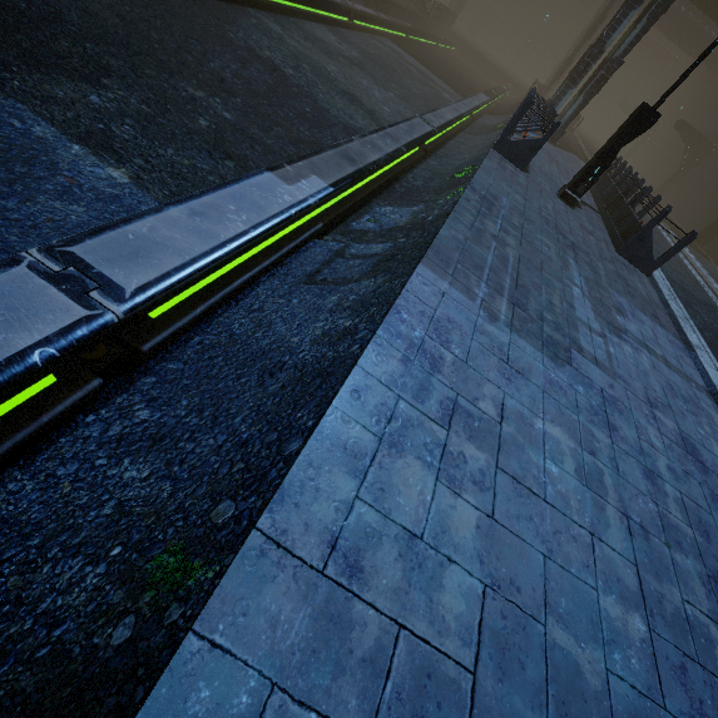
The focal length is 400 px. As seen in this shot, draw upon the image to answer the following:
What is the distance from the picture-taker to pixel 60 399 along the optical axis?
2.51 m

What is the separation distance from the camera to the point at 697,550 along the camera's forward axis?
3317 mm

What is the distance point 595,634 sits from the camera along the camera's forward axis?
7.43ft

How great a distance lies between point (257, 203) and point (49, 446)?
2.72 m

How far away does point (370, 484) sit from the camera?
2.15m

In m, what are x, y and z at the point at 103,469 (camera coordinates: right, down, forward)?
(-1.53, 0.66, 2.41)

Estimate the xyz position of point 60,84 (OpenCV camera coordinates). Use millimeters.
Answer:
(-3590, -3307, 4868)

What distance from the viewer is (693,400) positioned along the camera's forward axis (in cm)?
570

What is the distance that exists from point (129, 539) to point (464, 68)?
42.0m

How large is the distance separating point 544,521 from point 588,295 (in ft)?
16.2

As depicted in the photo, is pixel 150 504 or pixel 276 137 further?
pixel 276 137

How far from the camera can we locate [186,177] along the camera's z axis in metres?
4.94

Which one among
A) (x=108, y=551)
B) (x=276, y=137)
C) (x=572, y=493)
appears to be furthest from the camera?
(x=276, y=137)

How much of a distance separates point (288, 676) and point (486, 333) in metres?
3.16

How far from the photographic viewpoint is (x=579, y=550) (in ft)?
8.61

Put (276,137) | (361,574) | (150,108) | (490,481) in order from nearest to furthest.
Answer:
(361,574), (490,481), (150,108), (276,137)

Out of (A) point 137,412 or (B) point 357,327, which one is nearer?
(A) point 137,412

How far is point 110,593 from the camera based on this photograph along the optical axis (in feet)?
5.93

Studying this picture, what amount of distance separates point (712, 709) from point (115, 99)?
8.09 meters

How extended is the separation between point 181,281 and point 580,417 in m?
3.65

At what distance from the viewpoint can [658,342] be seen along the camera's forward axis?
263 inches

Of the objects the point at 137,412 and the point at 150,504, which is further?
the point at 137,412

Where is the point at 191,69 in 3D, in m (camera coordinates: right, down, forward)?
(-2.89, -4.99, 6.95)
